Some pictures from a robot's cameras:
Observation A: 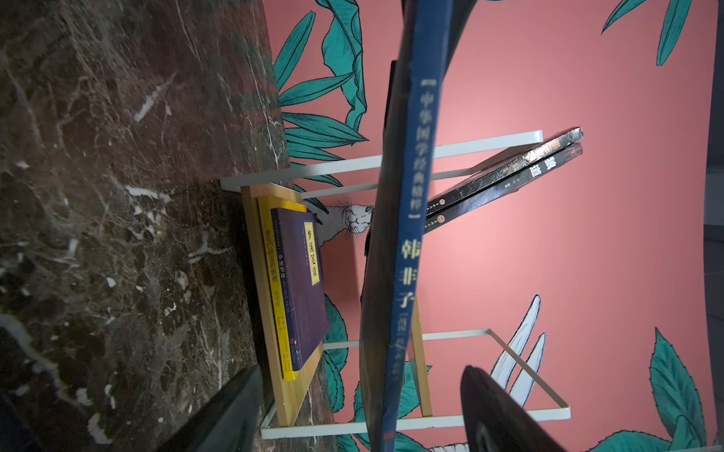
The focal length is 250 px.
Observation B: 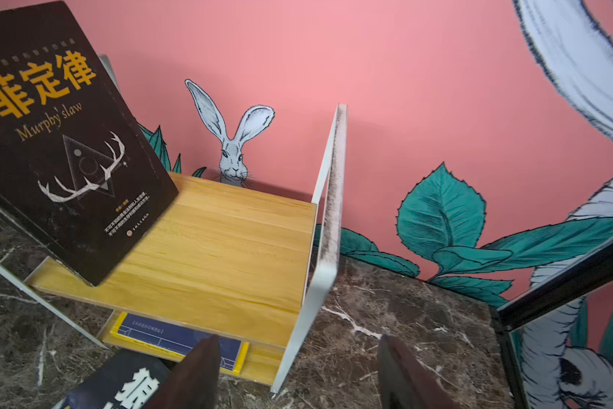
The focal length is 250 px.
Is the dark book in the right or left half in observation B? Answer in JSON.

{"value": "left"}

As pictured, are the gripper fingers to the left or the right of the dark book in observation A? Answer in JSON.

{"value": "left"}

